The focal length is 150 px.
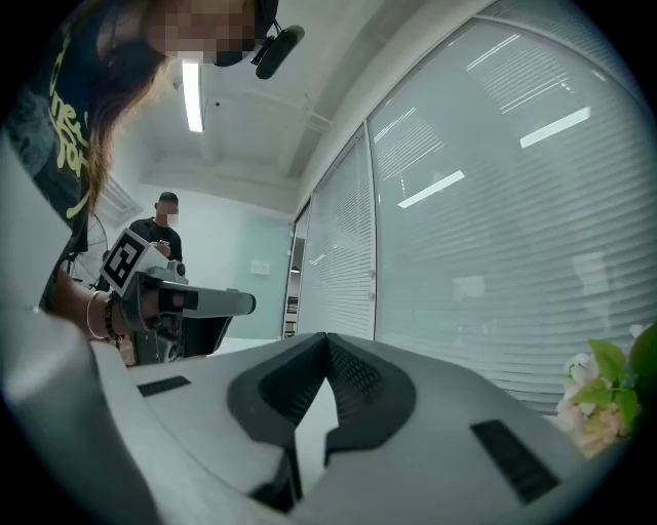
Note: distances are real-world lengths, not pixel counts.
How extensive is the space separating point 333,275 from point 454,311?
73.5 centimetres

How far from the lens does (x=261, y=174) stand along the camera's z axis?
2.466m

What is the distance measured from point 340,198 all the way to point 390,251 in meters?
0.696

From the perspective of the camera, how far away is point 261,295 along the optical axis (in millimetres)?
2028

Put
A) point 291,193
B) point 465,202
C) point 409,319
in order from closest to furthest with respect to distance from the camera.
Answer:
point 465,202
point 409,319
point 291,193

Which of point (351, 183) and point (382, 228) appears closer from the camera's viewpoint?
point (382, 228)

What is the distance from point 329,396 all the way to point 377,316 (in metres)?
0.369

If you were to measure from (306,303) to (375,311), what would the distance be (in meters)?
0.821

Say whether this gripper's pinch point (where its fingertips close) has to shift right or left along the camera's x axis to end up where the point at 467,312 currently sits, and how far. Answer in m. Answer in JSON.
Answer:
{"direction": "right", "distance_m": 0.366}

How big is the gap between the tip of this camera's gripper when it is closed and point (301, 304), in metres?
1.390

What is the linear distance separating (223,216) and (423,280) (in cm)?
255.3

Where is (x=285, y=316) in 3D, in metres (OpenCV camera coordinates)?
(-0.633, 0.855, 2.120)

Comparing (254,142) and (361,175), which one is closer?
(361,175)

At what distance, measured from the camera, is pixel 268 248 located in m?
2.217

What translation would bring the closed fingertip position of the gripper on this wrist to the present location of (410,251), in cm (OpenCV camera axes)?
(29.8, -7.4, 41.5)

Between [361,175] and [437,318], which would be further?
[361,175]

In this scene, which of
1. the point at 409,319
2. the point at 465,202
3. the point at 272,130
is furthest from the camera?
the point at 272,130

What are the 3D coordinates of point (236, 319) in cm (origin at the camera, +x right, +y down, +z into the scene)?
(-124.4, 83.1, 181.1)

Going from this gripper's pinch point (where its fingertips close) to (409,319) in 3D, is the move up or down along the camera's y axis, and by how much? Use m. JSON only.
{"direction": "down", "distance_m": 0.159}

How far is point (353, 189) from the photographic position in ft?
3.192

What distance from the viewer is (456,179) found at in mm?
375

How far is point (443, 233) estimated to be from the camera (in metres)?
0.411

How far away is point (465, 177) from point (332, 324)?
935 millimetres

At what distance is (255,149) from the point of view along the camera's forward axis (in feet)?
7.010

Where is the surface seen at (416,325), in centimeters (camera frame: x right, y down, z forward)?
(28.4, 22.3, 44.4)

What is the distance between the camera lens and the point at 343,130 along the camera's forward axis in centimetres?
123.2

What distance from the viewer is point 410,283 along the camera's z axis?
503 mm
